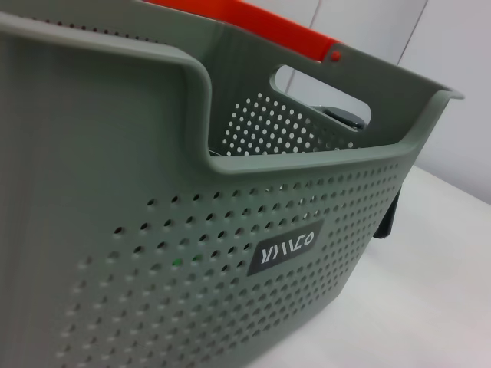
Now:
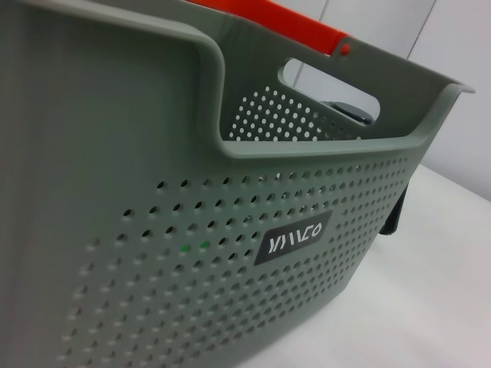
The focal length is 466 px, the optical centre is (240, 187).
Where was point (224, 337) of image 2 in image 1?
[219, 347]
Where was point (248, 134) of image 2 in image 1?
[242, 140]
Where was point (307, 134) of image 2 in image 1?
[299, 140]
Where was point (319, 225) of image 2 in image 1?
[311, 233]
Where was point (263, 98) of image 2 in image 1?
[256, 104]
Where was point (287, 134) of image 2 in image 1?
[280, 140]
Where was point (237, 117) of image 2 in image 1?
[230, 124]
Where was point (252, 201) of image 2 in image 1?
[243, 213]
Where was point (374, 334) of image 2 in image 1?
[369, 339]
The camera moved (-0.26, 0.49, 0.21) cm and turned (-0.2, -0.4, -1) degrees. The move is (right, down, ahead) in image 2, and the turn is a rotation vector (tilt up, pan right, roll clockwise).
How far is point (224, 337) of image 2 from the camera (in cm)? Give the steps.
Same point in image 1: (219, 347)
Lens distortion: small
Corrected for the turn = (219, 347) rotated by (0.2, 0.4, 1) degrees = (220, 345)
Parallax in y = 345 − 337 = 8 px, too small to triangulate
Depth by eye ≈ 24.7 cm
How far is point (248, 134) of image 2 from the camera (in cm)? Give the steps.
Same point in image 1: (242, 140)
Lens distortion: small
Corrected for the turn = (242, 140) rotated by (0.2, 0.4, 1) degrees = (246, 138)
Parallax in y = 138 − 134 = 4 px, too small to triangulate
Depth by eye ≈ 48.3 cm
